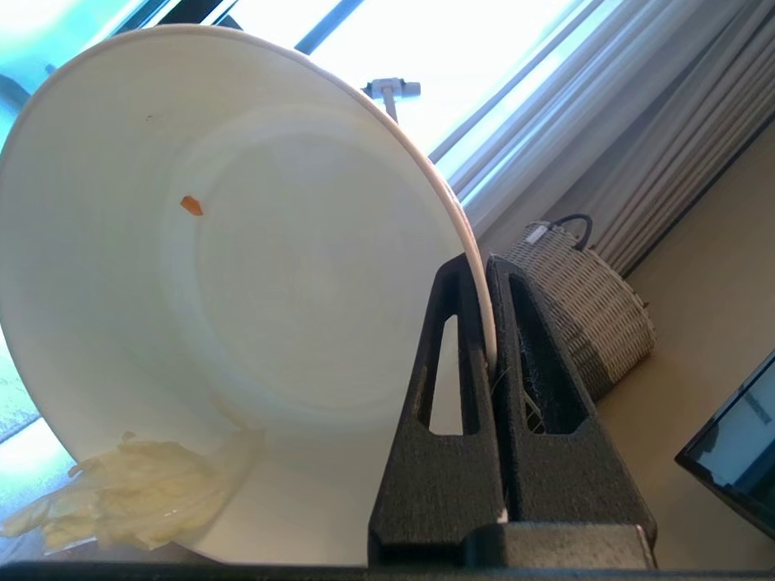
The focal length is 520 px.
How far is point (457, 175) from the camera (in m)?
1.595
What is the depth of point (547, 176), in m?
1.675
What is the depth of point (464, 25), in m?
1.727
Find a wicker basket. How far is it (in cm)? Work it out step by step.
Position in the image: (598, 311)
Endpoints: (537, 221), (629, 369)
Size in pixels = √((629 − 537)² + (369 − 221)²) = 174 px
Actual size ≈ 43.5 cm
Distance from the camera = focal length × actual size / size in pixels = 520 × 43.5 / 174 = 130.0 cm
